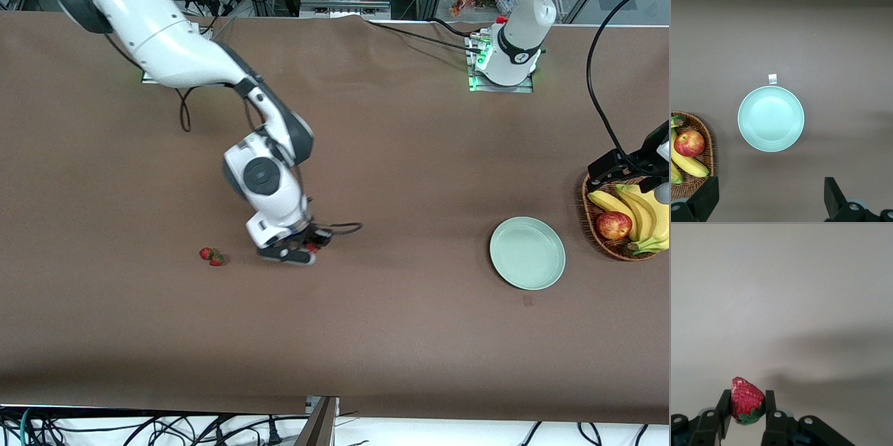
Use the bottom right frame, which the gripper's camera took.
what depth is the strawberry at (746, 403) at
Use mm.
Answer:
~136 millimeters
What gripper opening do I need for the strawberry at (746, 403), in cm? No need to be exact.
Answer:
~3 centimeters
